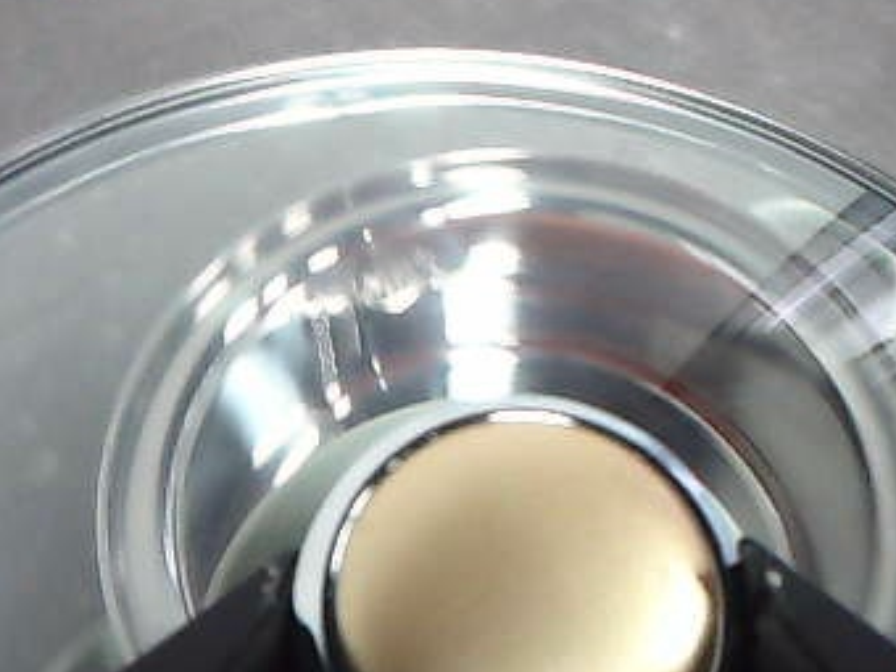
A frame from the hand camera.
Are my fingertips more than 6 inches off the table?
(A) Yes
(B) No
A
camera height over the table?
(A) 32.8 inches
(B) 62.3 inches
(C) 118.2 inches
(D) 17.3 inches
D
